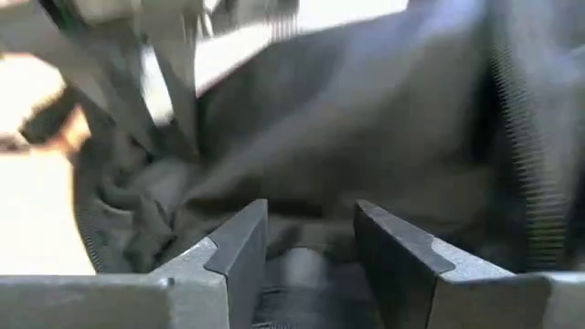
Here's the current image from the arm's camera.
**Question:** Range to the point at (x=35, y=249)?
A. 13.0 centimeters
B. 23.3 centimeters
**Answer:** B

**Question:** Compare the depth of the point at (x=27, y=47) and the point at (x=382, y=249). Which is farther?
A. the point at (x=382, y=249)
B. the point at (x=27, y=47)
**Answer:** B

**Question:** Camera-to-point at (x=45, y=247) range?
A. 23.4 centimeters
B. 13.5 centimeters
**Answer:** A

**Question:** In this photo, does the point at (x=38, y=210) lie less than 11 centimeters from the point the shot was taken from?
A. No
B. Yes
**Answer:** A

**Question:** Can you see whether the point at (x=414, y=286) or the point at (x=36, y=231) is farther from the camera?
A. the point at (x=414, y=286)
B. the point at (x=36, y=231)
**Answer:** B

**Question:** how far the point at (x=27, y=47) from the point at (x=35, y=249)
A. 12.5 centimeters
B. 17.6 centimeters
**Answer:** B

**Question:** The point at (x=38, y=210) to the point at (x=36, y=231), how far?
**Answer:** 1.7 centimeters

